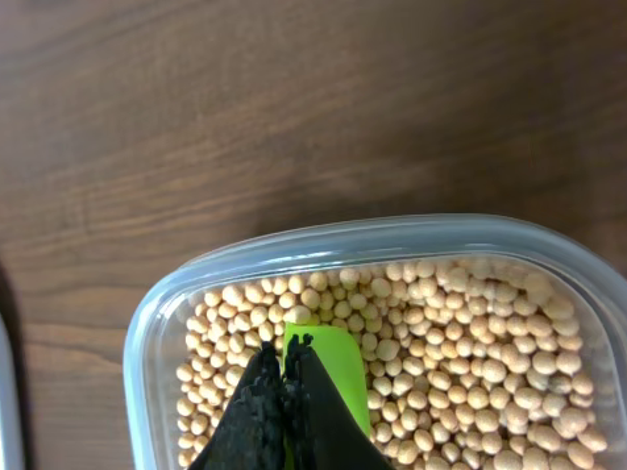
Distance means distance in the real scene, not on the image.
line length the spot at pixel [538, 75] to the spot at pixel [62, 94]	0.259 m.
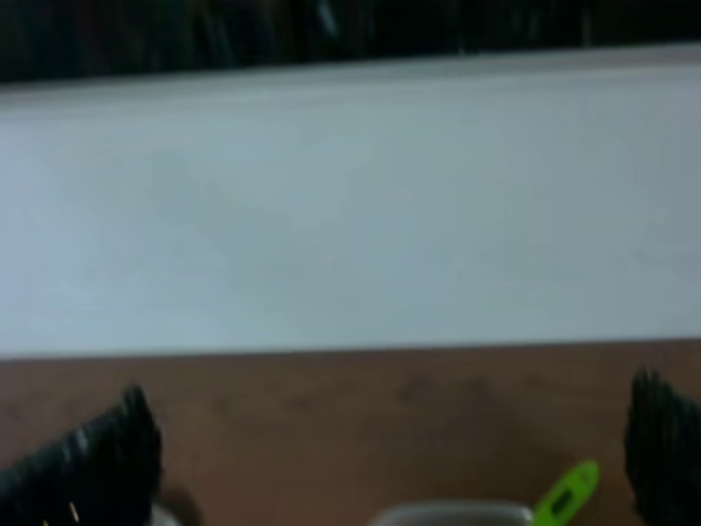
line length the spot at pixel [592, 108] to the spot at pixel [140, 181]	0.541 m.
